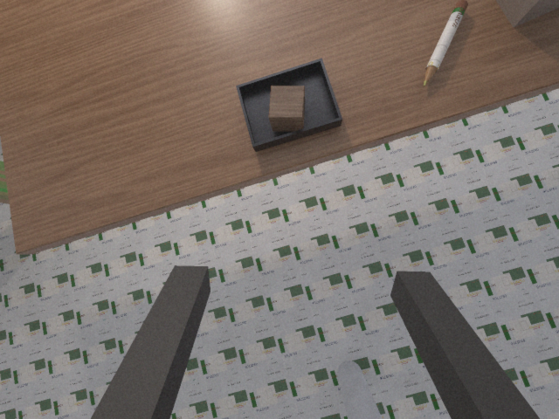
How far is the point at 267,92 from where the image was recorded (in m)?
0.42

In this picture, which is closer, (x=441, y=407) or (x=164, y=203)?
(x=164, y=203)

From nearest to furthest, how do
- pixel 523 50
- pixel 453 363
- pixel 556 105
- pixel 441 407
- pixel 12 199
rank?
pixel 453 363
pixel 523 50
pixel 12 199
pixel 441 407
pixel 556 105

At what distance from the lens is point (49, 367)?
1146mm

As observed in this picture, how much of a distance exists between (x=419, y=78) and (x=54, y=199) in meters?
0.58

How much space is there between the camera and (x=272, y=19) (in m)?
0.43

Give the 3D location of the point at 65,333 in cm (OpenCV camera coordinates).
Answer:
(-90.0, 52.1, 115.9)

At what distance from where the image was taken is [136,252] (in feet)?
3.85

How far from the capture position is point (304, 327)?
3.492 feet

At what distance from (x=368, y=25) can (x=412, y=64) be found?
91 mm

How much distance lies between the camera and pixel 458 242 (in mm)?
1049

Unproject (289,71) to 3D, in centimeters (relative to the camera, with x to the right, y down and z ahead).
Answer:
(1.4, -20.0, 39.7)

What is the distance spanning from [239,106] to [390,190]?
2.795 feet

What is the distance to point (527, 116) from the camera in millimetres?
1085

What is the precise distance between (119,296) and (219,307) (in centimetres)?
43.7

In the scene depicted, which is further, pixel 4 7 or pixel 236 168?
pixel 4 7

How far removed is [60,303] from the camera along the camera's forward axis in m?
1.18
